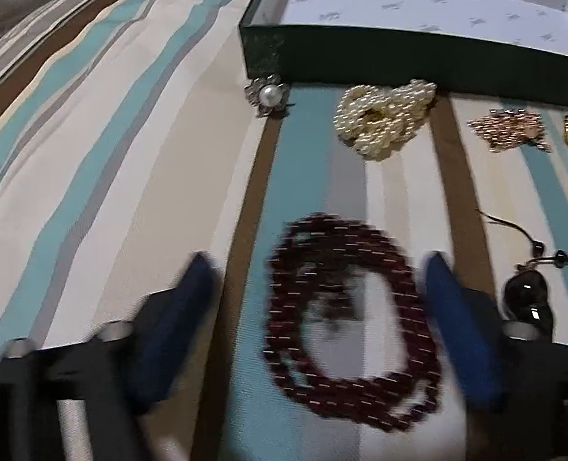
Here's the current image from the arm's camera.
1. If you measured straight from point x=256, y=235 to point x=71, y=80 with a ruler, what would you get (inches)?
7.6 inches
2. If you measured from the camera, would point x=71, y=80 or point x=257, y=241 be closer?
point x=257, y=241
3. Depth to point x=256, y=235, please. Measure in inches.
5.4 inches
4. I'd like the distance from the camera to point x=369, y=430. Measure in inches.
3.8 inches
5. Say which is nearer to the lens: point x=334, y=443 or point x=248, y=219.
point x=334, y=443
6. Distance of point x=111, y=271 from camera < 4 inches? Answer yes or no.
no
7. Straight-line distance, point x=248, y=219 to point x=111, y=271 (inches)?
2.3 inches
